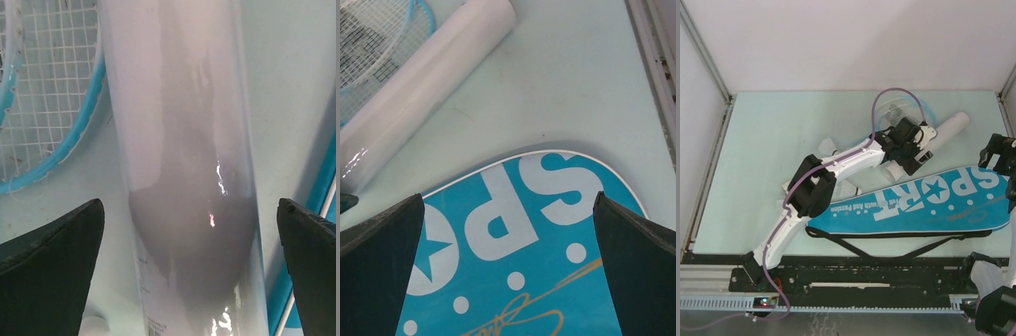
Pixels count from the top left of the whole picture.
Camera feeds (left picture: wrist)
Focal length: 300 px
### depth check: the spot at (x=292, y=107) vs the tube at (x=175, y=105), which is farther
The spot at (x=292, y=107)

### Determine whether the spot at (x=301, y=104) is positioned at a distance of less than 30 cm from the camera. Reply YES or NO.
YES

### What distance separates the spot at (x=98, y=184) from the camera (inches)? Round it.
Roughly 8 in

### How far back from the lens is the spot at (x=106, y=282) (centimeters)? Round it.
Roughly 20 cm

